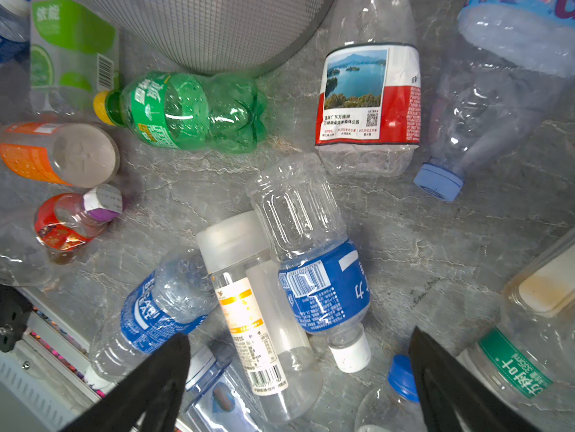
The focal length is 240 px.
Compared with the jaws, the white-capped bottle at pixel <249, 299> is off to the left.
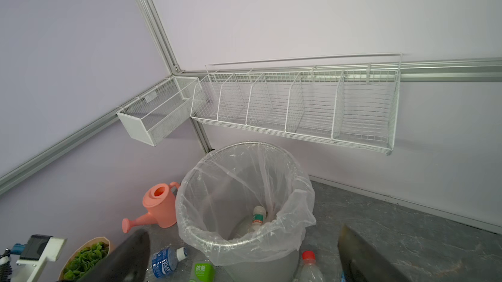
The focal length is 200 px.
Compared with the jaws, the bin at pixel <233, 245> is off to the left.
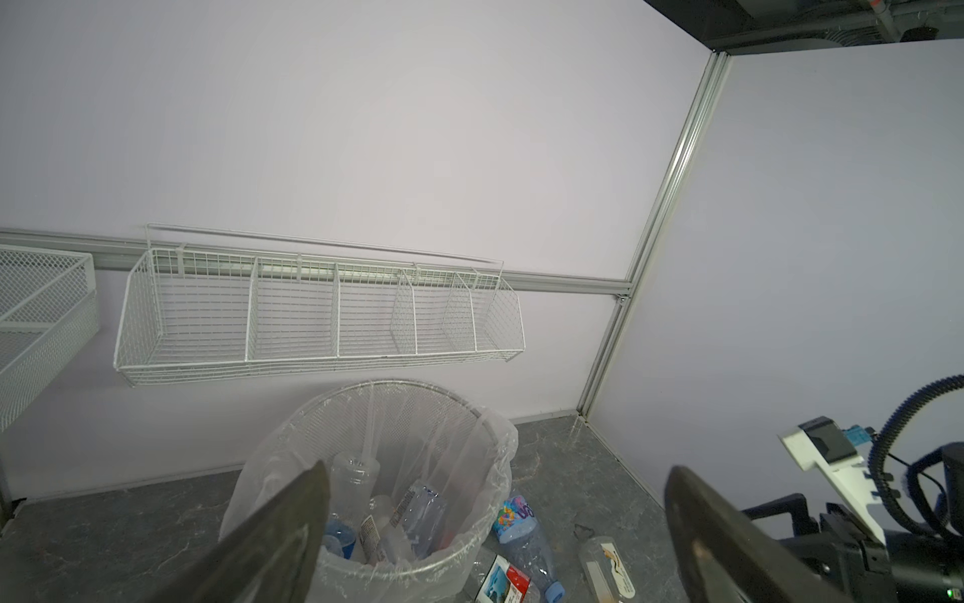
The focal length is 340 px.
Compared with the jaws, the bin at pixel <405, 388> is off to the left.
